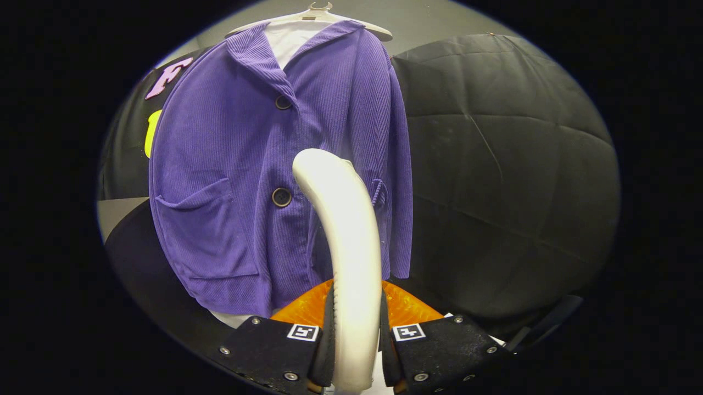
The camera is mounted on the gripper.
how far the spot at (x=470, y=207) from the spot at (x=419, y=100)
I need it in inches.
20.1
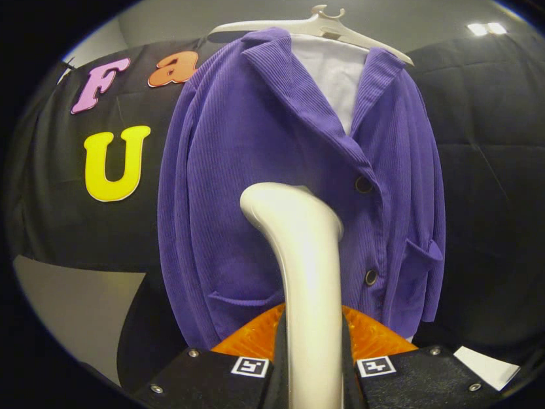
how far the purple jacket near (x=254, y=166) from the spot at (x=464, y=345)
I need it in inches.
36.4
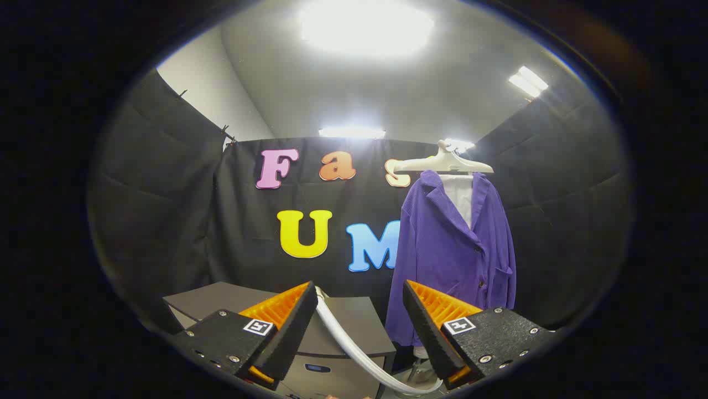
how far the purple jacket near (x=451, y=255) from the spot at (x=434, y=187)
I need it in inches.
8.5
